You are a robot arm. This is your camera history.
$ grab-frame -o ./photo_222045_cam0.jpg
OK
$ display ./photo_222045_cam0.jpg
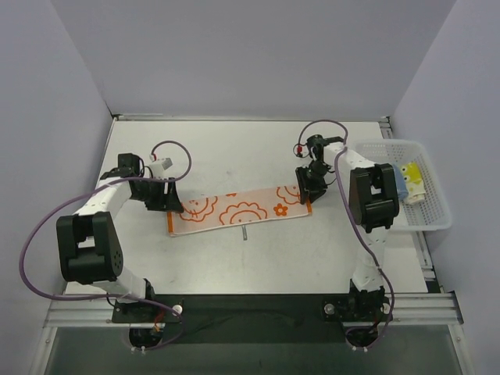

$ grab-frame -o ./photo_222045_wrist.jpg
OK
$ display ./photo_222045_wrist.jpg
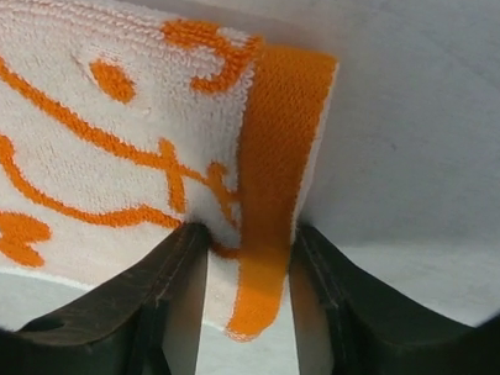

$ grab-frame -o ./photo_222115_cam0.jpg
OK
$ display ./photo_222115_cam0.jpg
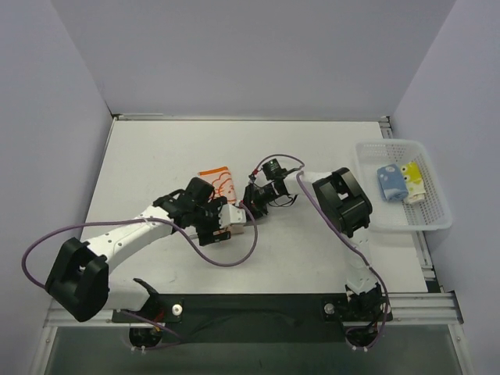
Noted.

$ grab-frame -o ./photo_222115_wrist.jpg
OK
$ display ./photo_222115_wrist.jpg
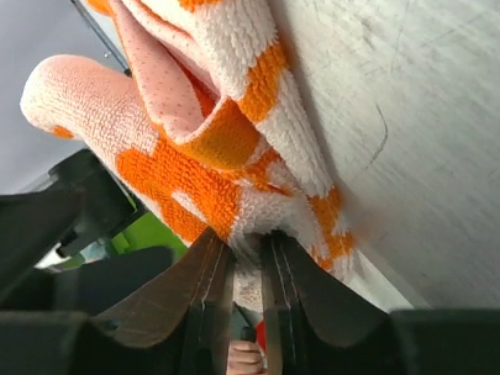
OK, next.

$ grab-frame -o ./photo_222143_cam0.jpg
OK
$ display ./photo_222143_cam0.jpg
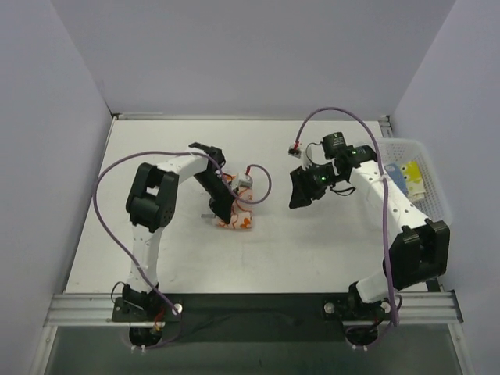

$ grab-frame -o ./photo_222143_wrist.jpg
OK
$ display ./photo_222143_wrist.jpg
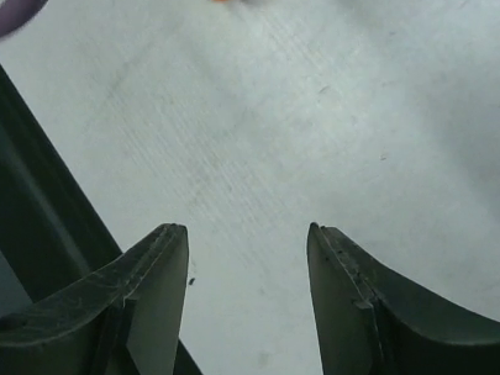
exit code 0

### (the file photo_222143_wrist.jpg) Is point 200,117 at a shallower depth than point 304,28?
Nope

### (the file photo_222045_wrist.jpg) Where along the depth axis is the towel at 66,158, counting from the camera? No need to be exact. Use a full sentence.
Along the camera's viewing axis, the towel at 66,158 is 13 cm out.

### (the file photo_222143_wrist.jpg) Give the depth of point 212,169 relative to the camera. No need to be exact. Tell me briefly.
Along the camera's viewing axis, point 212,169 is 34 cm out.

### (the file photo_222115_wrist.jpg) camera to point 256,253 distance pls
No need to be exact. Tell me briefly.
By my estimate, point 256,253 is 13 cm from the camera.

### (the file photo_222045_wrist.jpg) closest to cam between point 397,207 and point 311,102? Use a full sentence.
Of point 397,207 and point 311,102, the shallower in depth is point 311,102.

